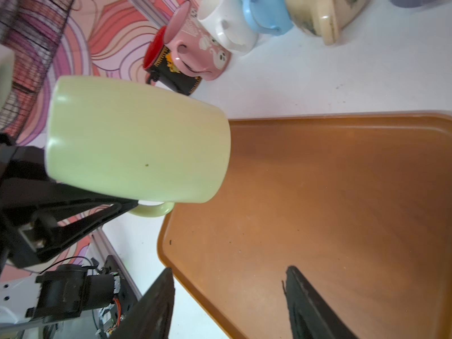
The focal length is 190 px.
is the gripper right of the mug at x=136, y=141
yes
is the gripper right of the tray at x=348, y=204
no
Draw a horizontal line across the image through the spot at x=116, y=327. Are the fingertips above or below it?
above
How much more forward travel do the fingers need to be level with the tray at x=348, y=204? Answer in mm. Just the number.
102
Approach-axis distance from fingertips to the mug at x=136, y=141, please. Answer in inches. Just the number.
1.9
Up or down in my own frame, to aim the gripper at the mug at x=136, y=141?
up
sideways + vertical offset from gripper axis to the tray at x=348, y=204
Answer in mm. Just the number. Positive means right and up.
(125, -33)
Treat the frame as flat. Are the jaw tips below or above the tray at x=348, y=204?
below
